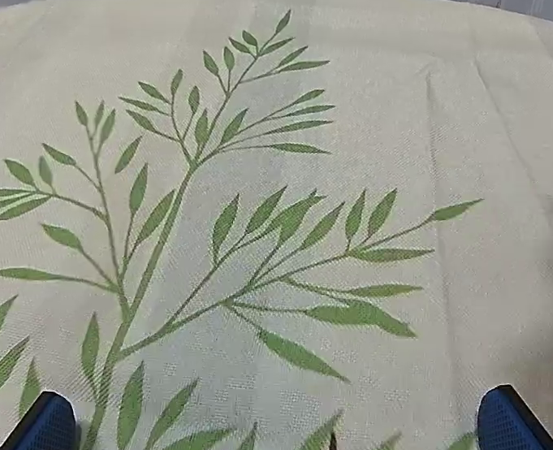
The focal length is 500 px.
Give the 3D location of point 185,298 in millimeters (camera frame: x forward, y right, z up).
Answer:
(132, -25, -20)

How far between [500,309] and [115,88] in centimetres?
17.2

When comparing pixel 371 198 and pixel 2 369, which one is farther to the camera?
pixel 371 198

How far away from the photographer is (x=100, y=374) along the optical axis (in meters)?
0.118

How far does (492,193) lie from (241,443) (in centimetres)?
11.1

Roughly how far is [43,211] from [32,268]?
0.024 metres

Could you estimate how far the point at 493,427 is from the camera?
0.098 metres

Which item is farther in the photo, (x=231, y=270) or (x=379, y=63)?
(x=379, y=63)

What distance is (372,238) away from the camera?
14.4 cm

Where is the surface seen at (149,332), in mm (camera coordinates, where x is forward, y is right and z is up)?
(126, -34, -28)

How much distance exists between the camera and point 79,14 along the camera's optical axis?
0.852 ft

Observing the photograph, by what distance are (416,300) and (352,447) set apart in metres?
0.044

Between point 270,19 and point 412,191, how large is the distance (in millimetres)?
131

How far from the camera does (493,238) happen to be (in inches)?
5.61

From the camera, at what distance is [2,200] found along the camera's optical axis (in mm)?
160

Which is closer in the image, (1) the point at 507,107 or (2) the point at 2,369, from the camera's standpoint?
(2) the point at 2,369

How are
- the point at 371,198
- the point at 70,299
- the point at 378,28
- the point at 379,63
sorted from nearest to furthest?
1. the point at 70,299
2. the point at 371,198
3. the point at 379,63
4. the point at 378,28

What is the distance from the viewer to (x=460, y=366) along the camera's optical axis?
116 mm

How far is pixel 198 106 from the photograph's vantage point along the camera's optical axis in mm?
189

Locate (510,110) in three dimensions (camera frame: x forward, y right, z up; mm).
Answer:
(184, 95, 48)

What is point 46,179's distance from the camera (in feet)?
0.545

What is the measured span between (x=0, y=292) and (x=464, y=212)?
14.6cm

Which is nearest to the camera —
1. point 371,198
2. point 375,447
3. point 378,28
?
point 375,447
